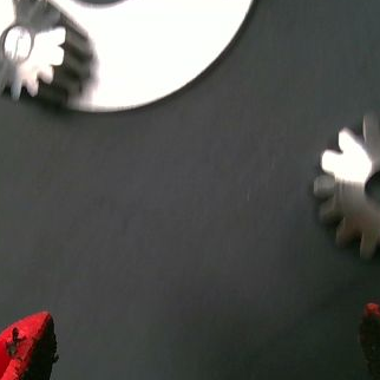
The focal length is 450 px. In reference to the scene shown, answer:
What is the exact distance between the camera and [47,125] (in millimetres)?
211

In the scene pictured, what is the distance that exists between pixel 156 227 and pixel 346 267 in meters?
0.082

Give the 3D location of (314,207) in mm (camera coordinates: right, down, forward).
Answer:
(51, 7, 189)

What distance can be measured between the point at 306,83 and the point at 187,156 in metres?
0.058

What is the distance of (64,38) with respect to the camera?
180 mm

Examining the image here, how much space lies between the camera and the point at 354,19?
18.9cm

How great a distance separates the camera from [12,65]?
0.605ft

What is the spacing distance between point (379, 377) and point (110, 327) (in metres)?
0.138

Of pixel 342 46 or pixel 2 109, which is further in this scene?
pixel 2 109

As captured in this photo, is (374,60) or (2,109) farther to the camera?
(2,109)

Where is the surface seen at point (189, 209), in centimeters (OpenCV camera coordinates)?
(0.0, 0.9, 20.0)

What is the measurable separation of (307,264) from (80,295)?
0.334 ft

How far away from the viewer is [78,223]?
0.209 metres

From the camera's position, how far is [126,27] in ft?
0.655

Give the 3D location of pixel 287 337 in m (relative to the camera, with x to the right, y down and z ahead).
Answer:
(0.041, 0.062, 0.190)

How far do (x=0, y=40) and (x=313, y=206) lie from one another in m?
0.146

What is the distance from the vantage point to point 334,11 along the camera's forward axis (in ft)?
0.623

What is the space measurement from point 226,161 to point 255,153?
0.50 inches

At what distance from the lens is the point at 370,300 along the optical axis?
0.184 meters

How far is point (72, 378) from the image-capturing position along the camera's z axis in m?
0.203

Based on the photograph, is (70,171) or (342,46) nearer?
(342,46)
